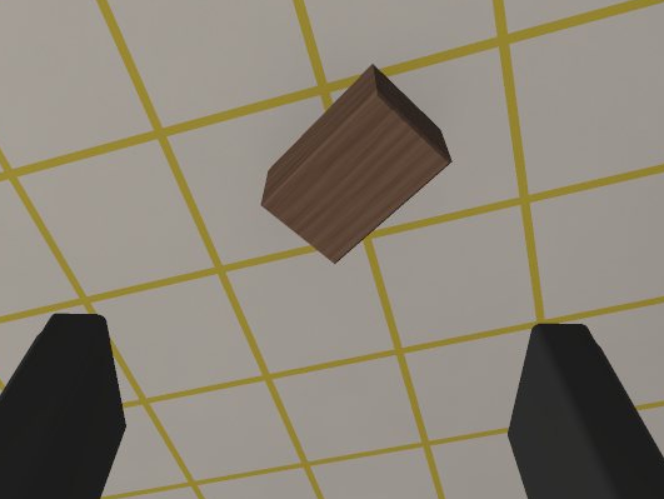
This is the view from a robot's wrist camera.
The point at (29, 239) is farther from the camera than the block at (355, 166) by 3 centimetres.
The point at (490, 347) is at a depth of 18 centimetres.
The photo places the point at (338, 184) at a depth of 13 centimetres.
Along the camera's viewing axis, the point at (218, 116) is 14 centimetres out.
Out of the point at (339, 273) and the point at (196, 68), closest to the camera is the point at (196, 68).
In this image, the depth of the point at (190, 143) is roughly 15 centimetres.
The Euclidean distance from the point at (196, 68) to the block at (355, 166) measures 4 centimetres.
